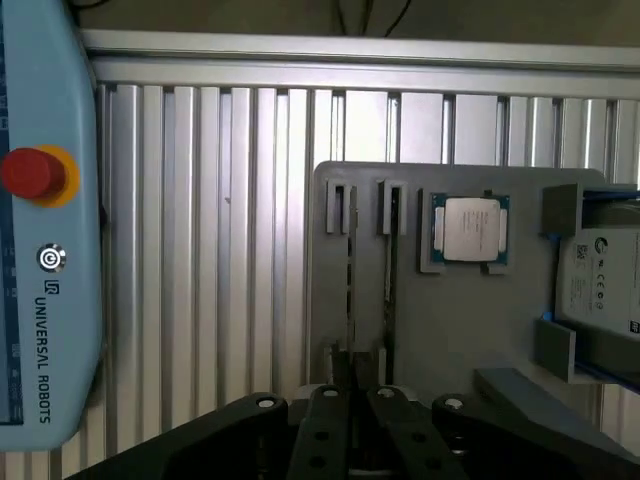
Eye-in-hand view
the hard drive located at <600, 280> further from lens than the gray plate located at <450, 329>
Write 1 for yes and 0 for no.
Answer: 0
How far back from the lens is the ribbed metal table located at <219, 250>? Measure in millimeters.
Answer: 284 millimeters
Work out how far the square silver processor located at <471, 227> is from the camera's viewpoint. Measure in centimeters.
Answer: 26.3 centimeters
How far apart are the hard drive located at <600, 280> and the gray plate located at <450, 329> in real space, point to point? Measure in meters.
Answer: 0.096 meters
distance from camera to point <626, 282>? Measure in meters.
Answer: 0.214 meters
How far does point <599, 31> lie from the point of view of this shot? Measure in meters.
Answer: 1.085 meters
